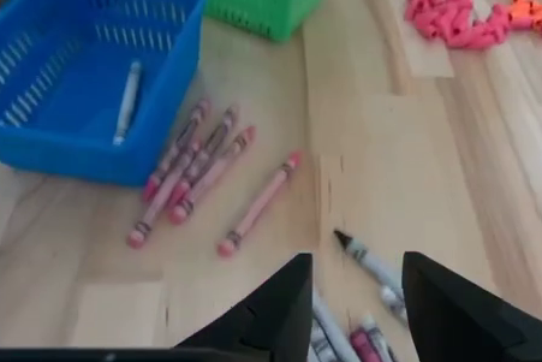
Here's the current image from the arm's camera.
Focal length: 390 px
Which direction, right or left, in the camera's frame, would you tell someone to slide the pinkish-red crayon @ (201, 112) so it sits level with the gripper side to side?
Answer:
right
If the camera pans right, does the blue basket @ (35, 77) leave the frame later or earlier than whatever is at the centre right now?
Answer:
earlier
Should someone push the pinkish-red crayon @ (201, 112) rightward, as the camera sees it, to bring it within the gripper's reach?
Answer:
yes
